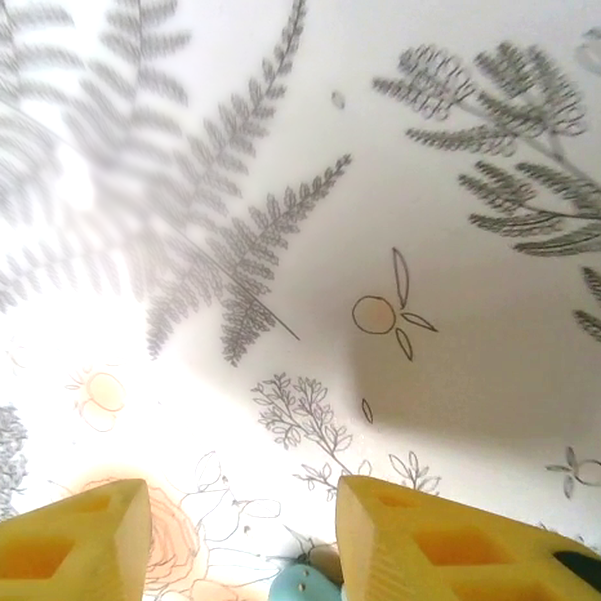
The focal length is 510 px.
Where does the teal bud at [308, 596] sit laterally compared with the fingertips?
0.6 inches to the right
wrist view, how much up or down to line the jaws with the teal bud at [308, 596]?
1.4 inches down
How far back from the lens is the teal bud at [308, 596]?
~4.5 inches
